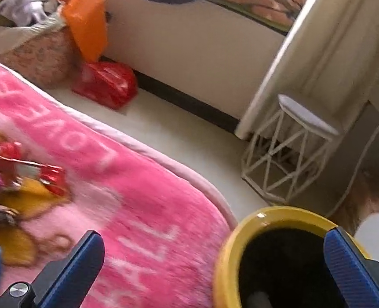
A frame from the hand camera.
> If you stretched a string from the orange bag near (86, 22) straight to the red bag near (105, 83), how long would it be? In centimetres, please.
35.8 cm
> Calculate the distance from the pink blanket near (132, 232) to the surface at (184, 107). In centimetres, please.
140.7 cm
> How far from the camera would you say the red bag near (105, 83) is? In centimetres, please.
137.0 cm
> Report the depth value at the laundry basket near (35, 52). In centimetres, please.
112.3 cm
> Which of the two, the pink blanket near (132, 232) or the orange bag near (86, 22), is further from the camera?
the orange bag
